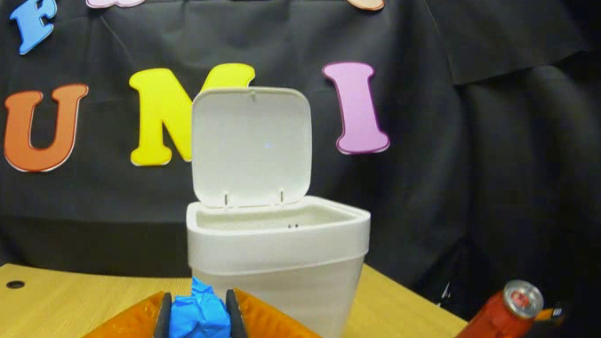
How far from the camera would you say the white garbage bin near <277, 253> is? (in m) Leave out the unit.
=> 0.225
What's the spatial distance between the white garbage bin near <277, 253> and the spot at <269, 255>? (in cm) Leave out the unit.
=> 0.7
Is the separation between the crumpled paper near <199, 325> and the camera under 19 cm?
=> Yes
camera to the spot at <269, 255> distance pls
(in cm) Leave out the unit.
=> 22.3
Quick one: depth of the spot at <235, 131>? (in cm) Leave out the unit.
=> 39.3
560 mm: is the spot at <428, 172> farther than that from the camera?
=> Yes
